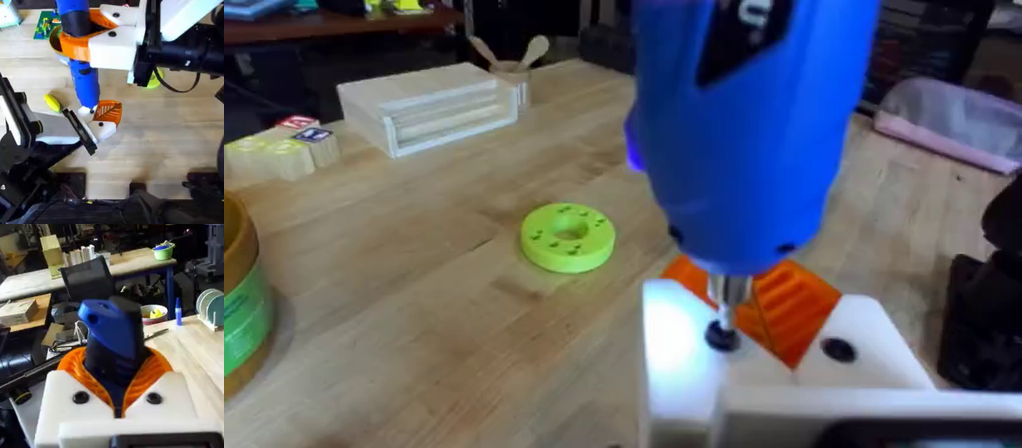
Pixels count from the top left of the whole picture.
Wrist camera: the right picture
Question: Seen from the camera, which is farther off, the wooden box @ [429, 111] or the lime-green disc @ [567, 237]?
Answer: That's the wooden box.

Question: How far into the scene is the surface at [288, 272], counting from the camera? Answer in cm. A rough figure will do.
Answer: I'd say 38 cm.

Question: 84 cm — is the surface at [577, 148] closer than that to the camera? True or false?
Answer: true

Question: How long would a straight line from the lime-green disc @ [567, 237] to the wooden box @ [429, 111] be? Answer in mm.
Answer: ~272 mm

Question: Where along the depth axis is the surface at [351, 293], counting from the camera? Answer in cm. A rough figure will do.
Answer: I'd say 37 cm.

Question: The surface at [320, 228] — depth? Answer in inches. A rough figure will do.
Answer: Somewhere near 17 in.

